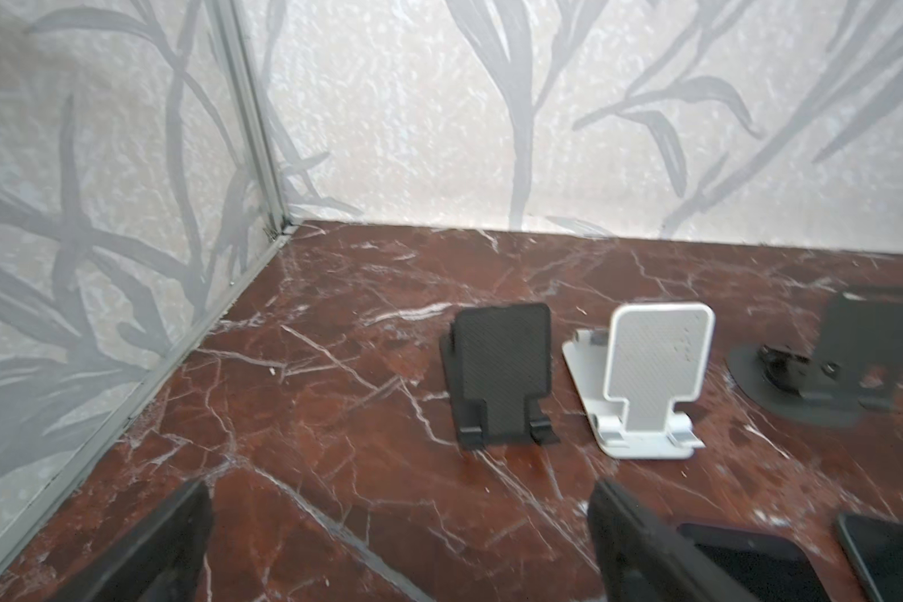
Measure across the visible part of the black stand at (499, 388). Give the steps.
True size ≈ 9.8 cm
Edge pixels: (493, 307), (503, 442)
Apparent size = √((503 − 493)² + (442 − 307)²) = 135 px
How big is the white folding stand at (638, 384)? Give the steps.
True size ≈ 10.7 cm
Edge pixels: (638, 304), (638, 458)
Apparent size = 458 − 304 = 154 px
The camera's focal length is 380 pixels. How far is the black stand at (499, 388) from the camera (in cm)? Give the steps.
Depth = focal length × true size / apparent size = 380 × 9.8 / 135 = 27.6 cm
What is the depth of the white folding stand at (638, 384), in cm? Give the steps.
Depth = focal length × true size / apparent size = 380 × 10.7 / 154 = 26.4 cm
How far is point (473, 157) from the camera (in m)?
0.547
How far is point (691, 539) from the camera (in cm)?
23.7
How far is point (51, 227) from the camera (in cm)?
34.0
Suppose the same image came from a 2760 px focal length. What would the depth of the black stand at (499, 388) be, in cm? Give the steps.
Depth = focal length × true size / apparent size = 2760 × 9.8 / 135 = 200.4 cm
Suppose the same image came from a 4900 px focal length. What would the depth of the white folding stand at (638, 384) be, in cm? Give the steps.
Depth = focal length × true size / apparent size = 4900 × 10.7 / 154 = 340.5 cm
